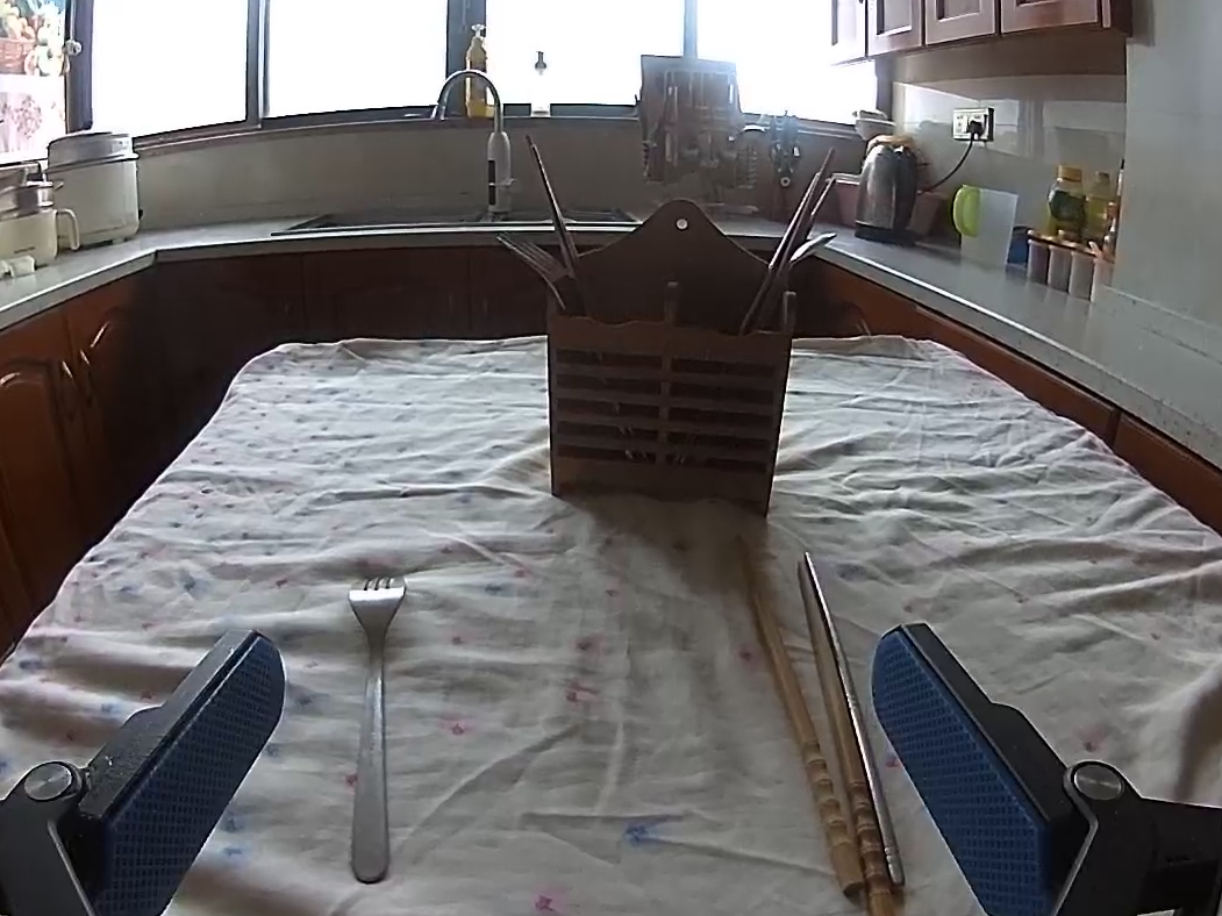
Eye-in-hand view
1. In a selfie-style mirrored version of this photo, is the kettle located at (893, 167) on the left side?
Yes
2. If you cut the photo in half but wanted to keep the kettle, which half would you keep, right or left?
Right
